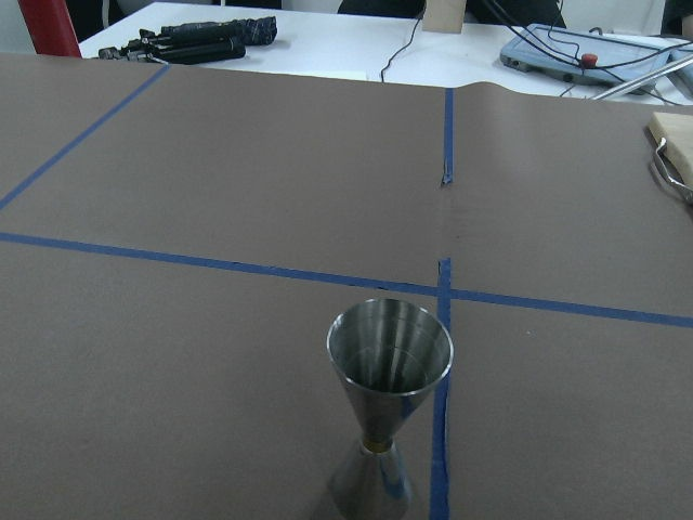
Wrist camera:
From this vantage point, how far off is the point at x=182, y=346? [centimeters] 33.9 cm
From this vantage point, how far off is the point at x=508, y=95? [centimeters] 66.0 cm
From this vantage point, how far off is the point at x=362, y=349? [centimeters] 21.3 cm
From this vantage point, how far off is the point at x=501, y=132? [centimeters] 58.5 cm
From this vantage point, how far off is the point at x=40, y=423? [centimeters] 29.4 cm
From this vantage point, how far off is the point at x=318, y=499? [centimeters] 26.1 cm
